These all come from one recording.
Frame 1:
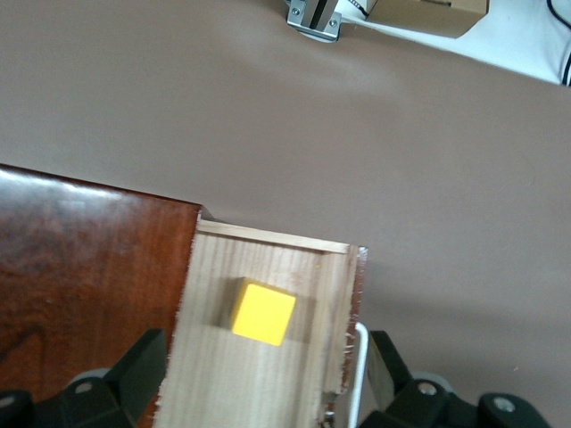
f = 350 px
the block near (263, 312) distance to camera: 327 mm
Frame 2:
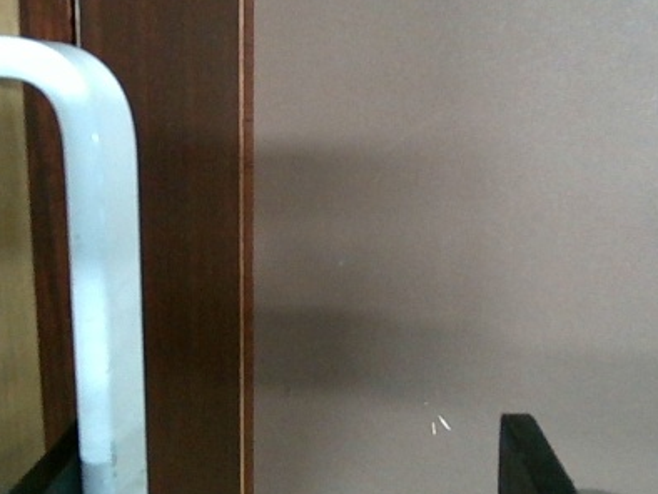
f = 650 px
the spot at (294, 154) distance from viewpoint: 264 mm
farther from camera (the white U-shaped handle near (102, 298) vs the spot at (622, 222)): The spot at (622, 222)
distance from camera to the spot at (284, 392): 291 mm
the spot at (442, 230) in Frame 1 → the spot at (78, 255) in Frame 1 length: 488 mm
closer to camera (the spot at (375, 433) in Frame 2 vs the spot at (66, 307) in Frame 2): The spot at (66, 307) in Frame 2
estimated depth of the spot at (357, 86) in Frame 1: 530 mm
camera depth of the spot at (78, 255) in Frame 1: 257 mm
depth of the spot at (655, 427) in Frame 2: 248 mm
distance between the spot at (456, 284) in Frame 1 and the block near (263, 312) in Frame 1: 355 mm
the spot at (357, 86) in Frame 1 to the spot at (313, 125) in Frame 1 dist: 96 mm
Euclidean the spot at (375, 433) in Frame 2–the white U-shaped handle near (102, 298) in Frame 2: 187 mm
